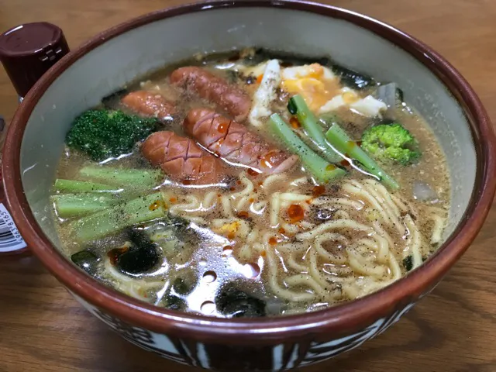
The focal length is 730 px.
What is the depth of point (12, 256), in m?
0.335
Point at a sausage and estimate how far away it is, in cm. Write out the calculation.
Position in the image: (235, 142)
Edge pixels: (186, 118), (289, 168)
Size in the image = sqrt((289 - 186)^2 + (168 - 118)^2) = 114 px
Physical size: about 5.5 cm
Depth = focal length * physical size / size in the image = 730 * 5.5 / 114 = 35.2 cm
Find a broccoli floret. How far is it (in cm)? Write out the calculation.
Position in the image: (108, 132)
Edge pixels: (66, 138), (156, 127)
Size in the image = sqrt((156 - 66)^2 + (138 - 127)^2) = 91 px
Physical size: about 4.4 cm
Depth = focal length * physical size / size in the image = 730 * 4.4 / 91 = 35.3 cm
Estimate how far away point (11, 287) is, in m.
0.325
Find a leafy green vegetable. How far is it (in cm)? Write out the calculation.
Position in the image: (118, 217)
Edge pixels: (73, 232), (163, 202)
Size in the image = sqrt((163 - 73)^2 + (232 - 202)^2) = 95 px
Physical size: about 4.2 cm
Depth = focal length * physical size / size in the image = 730 * 4.2 / 95 = 32.3 cm
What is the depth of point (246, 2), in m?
0.374
